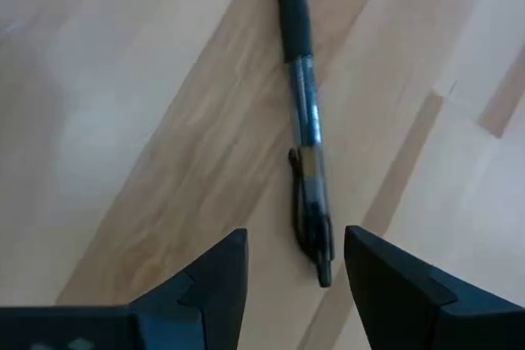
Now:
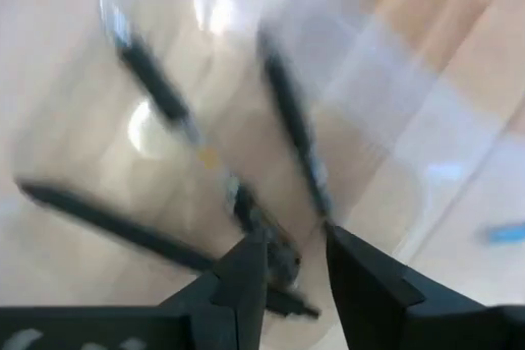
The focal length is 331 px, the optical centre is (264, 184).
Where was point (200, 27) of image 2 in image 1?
out of view
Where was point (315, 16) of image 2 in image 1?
out of view
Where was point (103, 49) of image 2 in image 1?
out of view
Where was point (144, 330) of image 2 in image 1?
on the gripper
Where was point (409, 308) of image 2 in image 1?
on the gripper
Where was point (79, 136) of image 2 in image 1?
out of view
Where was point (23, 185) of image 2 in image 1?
out of view
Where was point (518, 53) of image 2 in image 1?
out of view
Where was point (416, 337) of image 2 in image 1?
on the gripper
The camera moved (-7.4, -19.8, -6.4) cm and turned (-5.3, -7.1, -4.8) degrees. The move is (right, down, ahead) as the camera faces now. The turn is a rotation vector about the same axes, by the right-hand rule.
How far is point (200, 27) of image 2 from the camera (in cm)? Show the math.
Match in image 1: out of view, so can't triangulate
Estimated depth ~ 14.3 cm
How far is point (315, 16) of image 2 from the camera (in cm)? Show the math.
Match in image 1: out of view, so can't triangulate
Estimated depth ~ 14.6 cm
